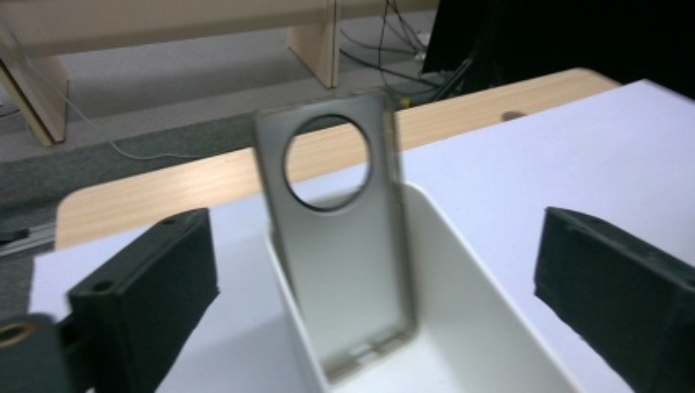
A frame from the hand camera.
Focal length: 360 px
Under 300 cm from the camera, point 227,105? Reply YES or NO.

YES.

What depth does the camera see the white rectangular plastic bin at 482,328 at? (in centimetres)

Somewhere near 18.4 cm.

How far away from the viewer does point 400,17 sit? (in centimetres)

Somewhere near 165.7 cm.

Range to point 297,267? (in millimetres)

About 189 mm.

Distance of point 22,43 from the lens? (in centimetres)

Estimated at 116.2 cm.

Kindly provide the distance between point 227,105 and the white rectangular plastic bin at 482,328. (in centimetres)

166.0 cm or so.

